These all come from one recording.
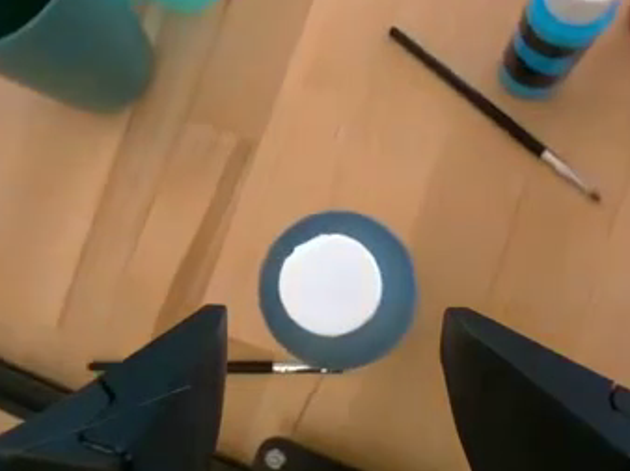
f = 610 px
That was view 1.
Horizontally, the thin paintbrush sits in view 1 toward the right.
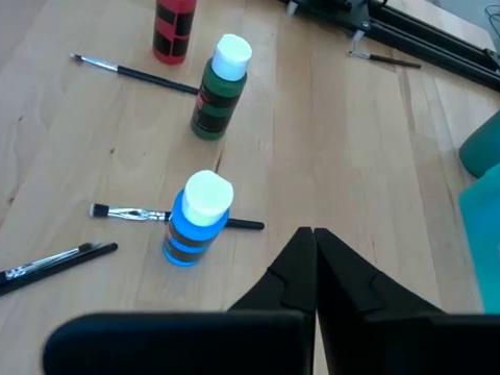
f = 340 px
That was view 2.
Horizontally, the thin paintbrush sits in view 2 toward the left.
